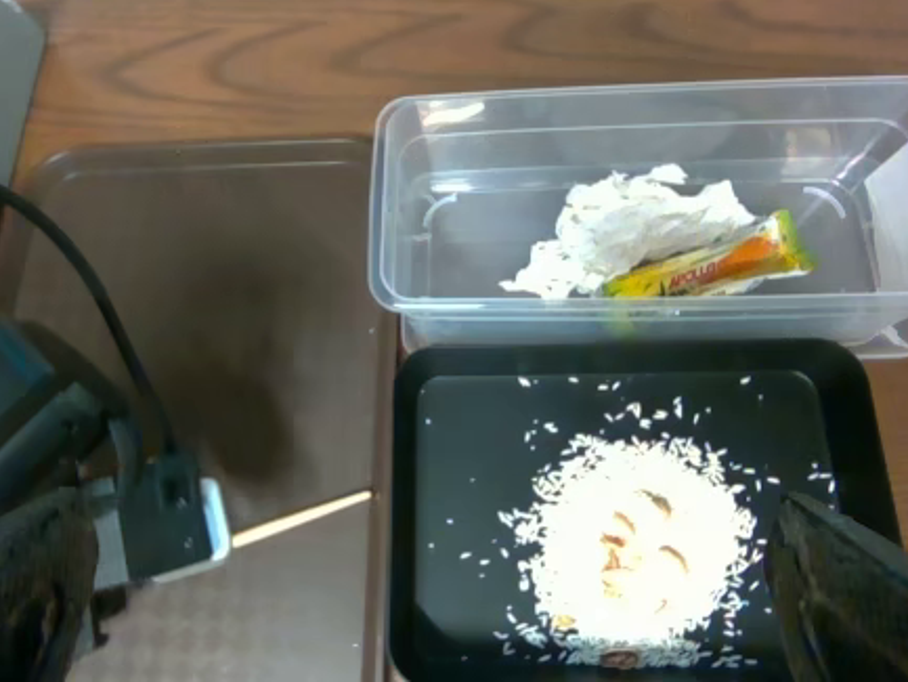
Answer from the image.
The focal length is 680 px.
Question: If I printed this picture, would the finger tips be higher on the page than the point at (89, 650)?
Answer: Yes.

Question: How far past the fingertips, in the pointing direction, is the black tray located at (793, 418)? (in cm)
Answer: 27.2 cm more.

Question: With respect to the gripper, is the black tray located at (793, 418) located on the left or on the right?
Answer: From what I can see, right.

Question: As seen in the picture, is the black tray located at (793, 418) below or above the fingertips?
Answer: The black tray located at (793, 418) appears above the fingertips in the picture.

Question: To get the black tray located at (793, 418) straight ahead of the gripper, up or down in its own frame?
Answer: Shift down.

